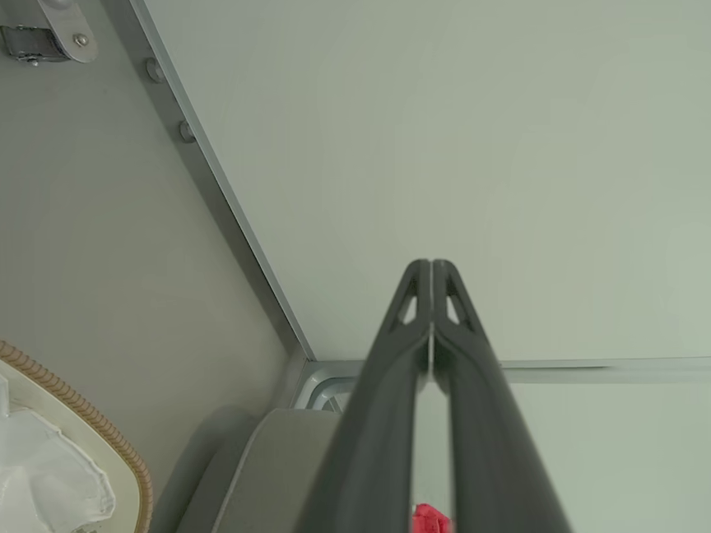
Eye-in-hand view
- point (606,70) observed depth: 43.1 centimetres
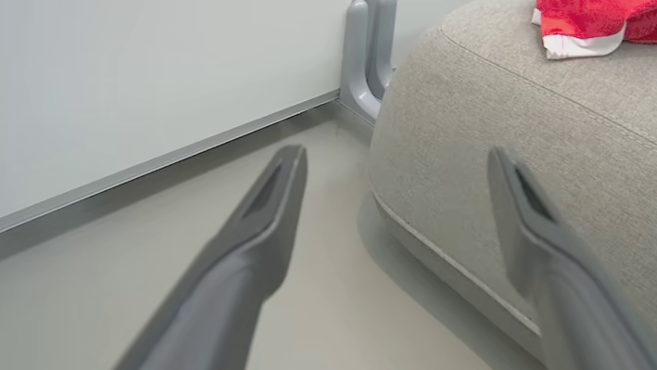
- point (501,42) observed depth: 38.9 centimetres
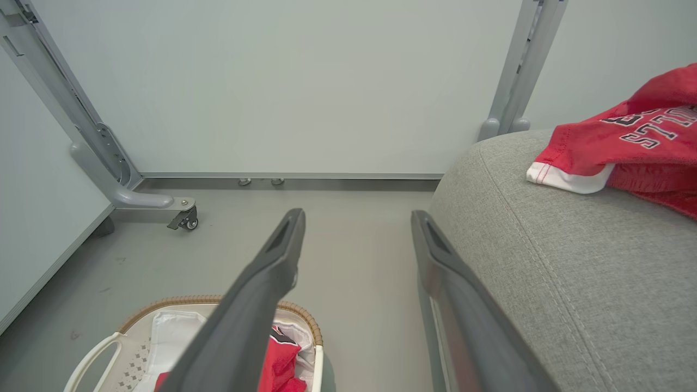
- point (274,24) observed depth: 49.8 centimetres
